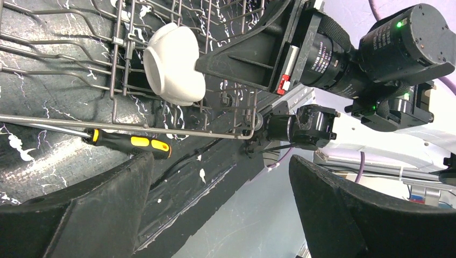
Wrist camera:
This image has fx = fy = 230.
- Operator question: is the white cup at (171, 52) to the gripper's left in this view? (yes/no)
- yes
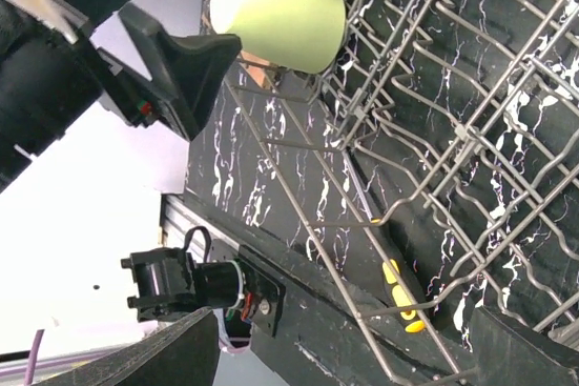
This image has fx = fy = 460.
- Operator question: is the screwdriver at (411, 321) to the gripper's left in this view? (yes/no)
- no
